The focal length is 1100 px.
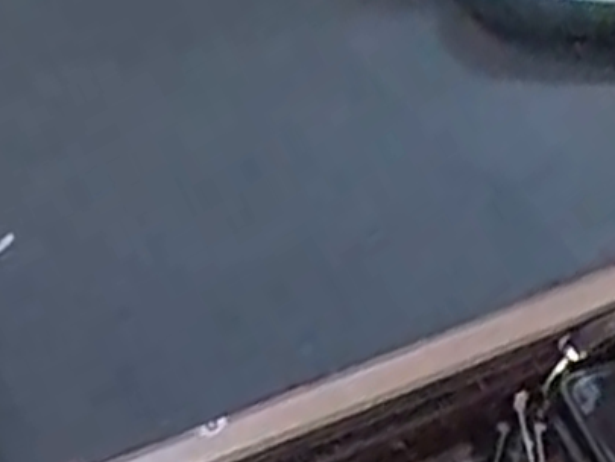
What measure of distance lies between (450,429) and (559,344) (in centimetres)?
6.0

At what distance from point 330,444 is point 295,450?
15 mm

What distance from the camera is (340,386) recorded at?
43.7 centimetres

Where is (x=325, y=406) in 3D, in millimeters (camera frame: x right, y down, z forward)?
(8, 68, 436)

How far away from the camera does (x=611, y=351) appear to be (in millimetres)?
477

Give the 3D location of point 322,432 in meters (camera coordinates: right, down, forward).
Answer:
(0.007, 0.079, 0.442)

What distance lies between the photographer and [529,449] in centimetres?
47.7

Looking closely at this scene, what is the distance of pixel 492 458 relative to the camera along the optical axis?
48.7cm

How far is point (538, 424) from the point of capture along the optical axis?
0.48 m

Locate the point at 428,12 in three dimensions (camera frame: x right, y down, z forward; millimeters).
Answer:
(71, -127, 634)

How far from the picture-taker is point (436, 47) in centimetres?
61.5

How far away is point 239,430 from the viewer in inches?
16.61

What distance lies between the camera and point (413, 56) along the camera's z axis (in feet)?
2.00

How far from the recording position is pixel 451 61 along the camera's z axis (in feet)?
1.99
